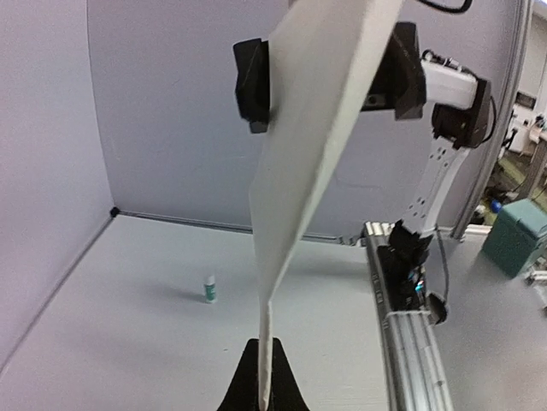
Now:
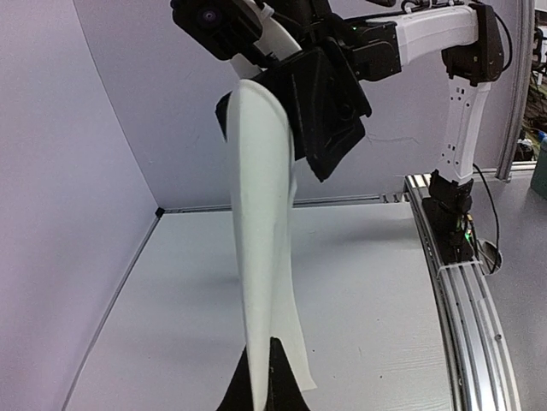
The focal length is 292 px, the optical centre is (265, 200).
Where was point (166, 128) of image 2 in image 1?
[142, 127]
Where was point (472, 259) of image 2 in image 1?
[420, 308]
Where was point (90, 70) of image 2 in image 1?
[83, 49]
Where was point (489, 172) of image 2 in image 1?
[444, 231]
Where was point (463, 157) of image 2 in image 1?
[430, 212]
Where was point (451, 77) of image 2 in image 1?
[436, 137]
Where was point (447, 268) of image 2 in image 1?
[395, 314]
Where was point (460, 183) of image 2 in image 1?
[421, 236]
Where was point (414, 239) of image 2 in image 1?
[365, 283]
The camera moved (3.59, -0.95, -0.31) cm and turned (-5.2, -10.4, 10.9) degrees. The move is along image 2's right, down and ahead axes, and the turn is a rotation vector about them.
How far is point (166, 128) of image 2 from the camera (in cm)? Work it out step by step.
In image 1: (142, 127)
Lens distortion: too large to triangulate
Estimated depth ≈ 71.6 cm
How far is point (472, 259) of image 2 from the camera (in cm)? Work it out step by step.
In image 1: (420, 308)
Lens distortion: too large to triangulate
Estimated depth ≈ 48.8 cm
